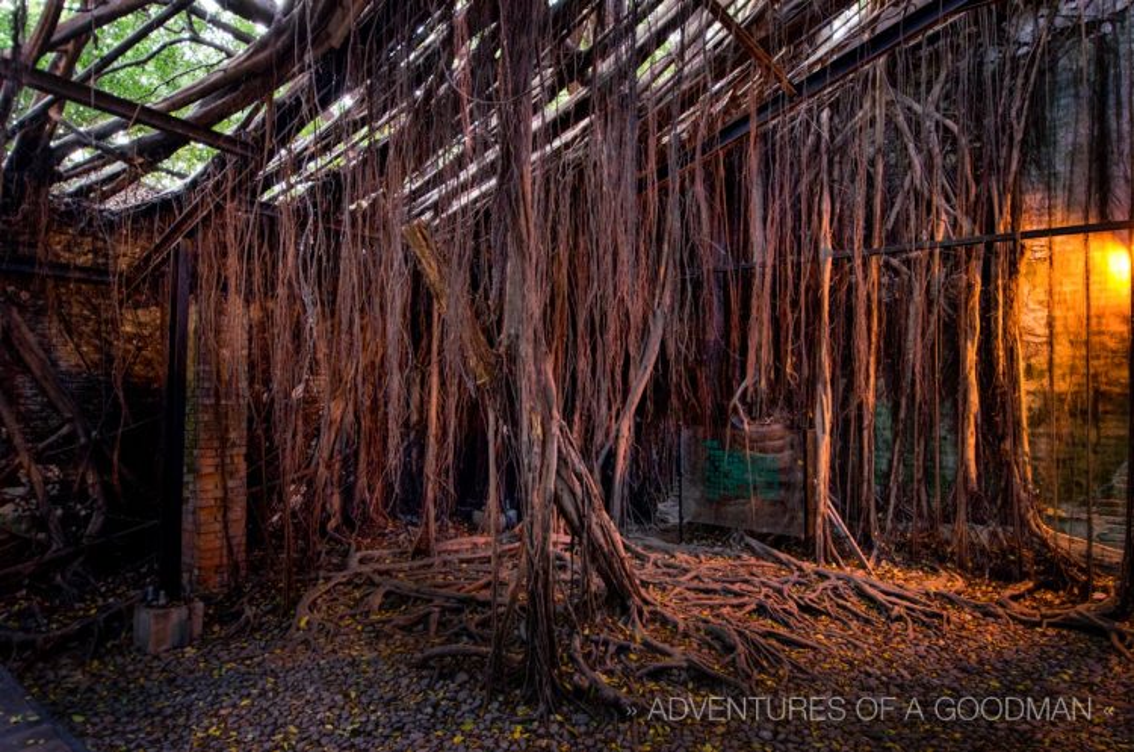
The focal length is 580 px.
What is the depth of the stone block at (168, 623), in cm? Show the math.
Opposite edges: (133, 626), (202, 626)
True span ≈ 38.0 cm
Span in the image = 202 - 133 = 69 px
Depth = focal length * true span / span in the image = 580 * 38.0 / 69 = 319.4 cm
